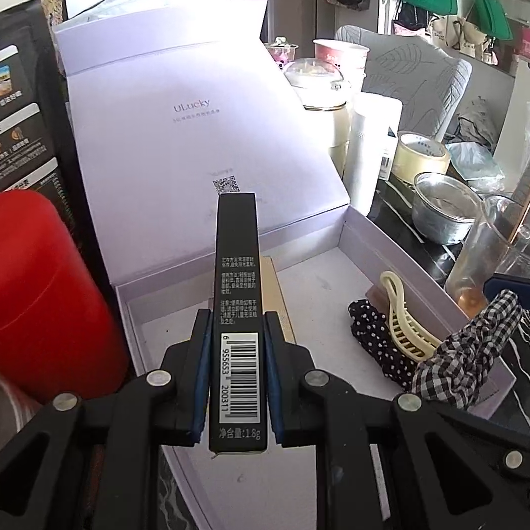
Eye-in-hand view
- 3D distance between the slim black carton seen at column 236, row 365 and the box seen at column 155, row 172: 7 inches
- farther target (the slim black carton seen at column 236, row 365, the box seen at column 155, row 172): the box
